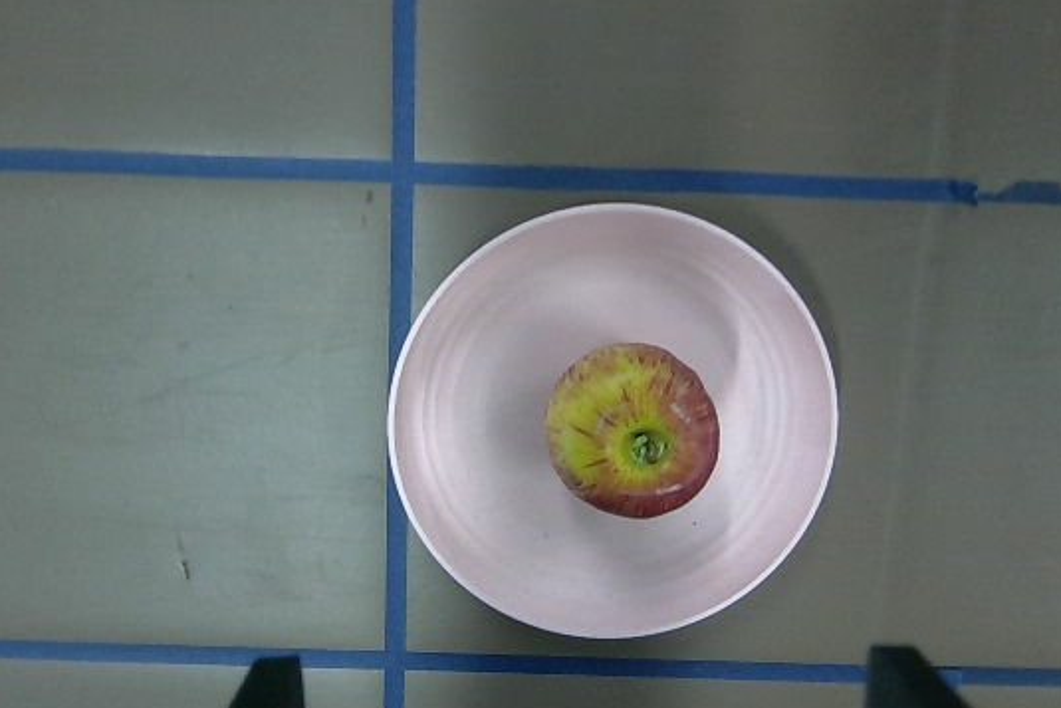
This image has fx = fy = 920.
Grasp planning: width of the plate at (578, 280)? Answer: 19.9 cm wide.
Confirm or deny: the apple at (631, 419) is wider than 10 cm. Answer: No.
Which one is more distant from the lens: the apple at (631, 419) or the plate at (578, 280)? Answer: That would be the plate.
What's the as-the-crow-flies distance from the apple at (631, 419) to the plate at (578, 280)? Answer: Approximately 8.2 cm.
